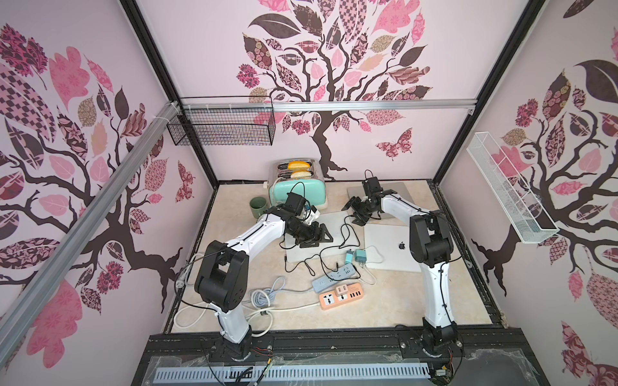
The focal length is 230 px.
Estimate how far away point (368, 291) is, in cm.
87.0
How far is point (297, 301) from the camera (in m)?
0.850
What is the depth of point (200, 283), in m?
0.494
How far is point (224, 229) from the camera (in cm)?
104.4
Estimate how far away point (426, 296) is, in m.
0.663
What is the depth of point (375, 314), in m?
0.821
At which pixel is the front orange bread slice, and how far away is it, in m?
(295, 174), 0.996 m
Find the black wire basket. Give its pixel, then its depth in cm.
(249, 119), 95.2 cm
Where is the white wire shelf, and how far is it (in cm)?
(499, 177), 85.7 cm
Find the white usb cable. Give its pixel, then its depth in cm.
(383, 259), 92.5 cm
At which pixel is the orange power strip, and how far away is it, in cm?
(328, 300), 82.5 cm
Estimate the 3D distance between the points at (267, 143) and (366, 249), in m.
0.579
